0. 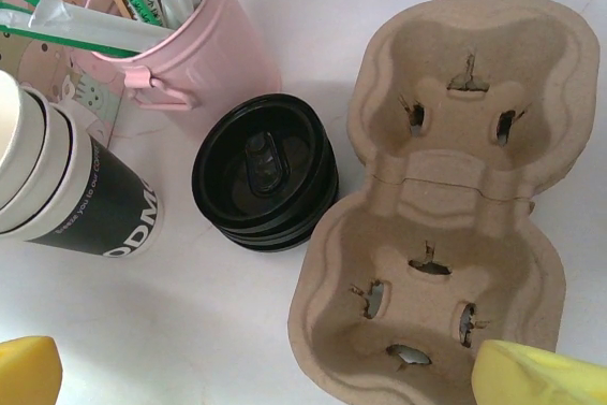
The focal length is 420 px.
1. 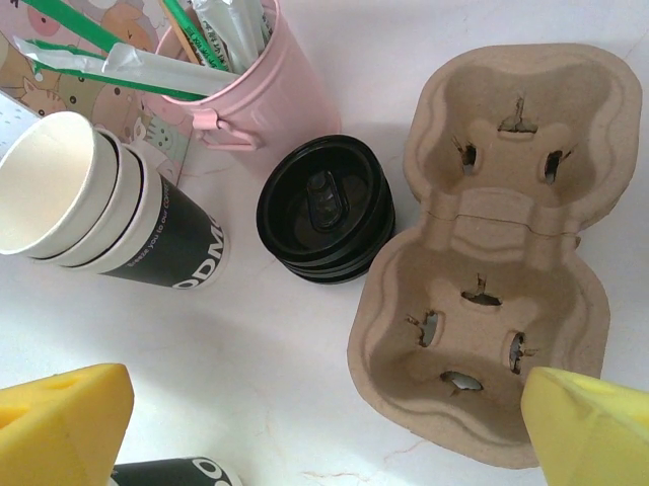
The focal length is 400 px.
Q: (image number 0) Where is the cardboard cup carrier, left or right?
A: Right
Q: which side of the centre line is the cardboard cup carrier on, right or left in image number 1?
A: Right
